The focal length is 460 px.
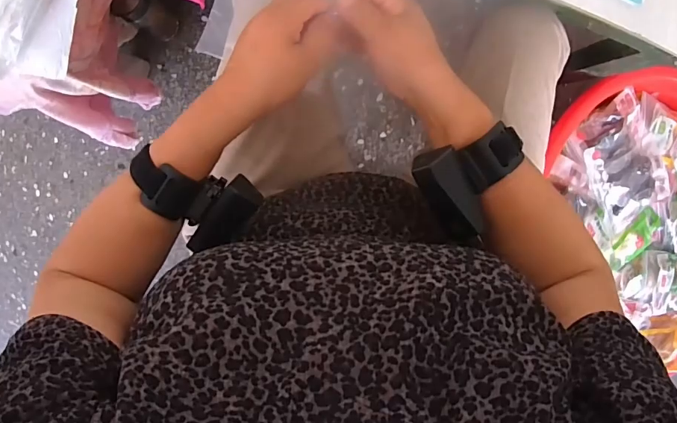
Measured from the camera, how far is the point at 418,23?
0.317 meters

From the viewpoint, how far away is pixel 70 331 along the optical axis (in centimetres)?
22.8

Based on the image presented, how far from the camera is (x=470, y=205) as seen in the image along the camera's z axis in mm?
329

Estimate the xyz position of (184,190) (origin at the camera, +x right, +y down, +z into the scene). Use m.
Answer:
(-0.113, -0.014, 0.323)

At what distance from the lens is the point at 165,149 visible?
1.016ft

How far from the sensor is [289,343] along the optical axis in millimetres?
219

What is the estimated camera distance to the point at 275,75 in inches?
11.95

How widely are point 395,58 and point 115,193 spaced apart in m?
0.231

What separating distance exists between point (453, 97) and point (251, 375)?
23.9cm

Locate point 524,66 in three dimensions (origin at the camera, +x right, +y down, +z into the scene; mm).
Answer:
(191, -142, 420)

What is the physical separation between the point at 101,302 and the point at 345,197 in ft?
0.721

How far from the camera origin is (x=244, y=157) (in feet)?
1.398

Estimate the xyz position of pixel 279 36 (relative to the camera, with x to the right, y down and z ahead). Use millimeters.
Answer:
(-42, -121, 299)

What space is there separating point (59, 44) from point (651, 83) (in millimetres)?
997

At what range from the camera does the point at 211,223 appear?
1.130ft

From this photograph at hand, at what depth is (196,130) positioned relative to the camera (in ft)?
0.999
